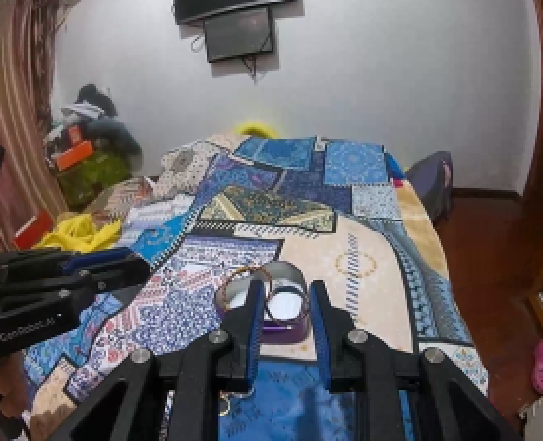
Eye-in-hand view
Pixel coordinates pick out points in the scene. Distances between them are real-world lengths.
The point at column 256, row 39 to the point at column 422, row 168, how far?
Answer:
1190 mm.
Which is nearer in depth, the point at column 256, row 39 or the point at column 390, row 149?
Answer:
The point at column 256, row 39.
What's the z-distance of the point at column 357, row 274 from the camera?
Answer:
290 mm.
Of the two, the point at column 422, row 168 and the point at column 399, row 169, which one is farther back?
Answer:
The point at column 422, row 168.
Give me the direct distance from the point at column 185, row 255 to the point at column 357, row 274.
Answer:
257 mm.
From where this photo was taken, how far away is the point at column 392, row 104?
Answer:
1258 mm.
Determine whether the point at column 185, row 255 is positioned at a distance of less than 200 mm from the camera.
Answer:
Nope.
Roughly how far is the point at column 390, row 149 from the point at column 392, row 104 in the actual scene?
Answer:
292 mm.
